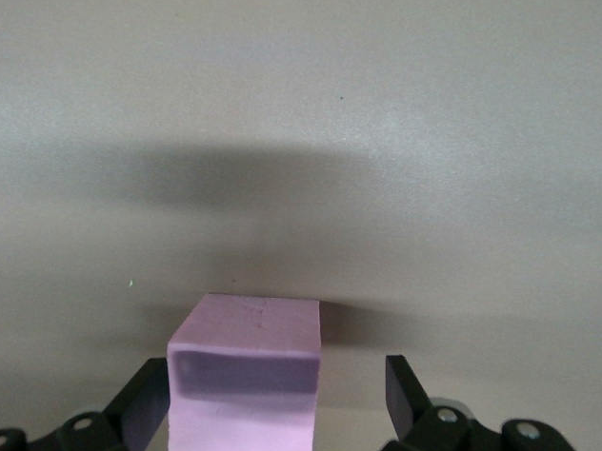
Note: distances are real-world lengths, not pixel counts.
The vector from point (466, 221) to point (554, 12) has a length of 105 mm.
In this image, the depth of point (400, 35) is roughly 177 mm.
From where the picture was taken, point (500, 66) is about 177 mm away.
From the viewpoint of this photo, point (74, 167) is 196 mm away.
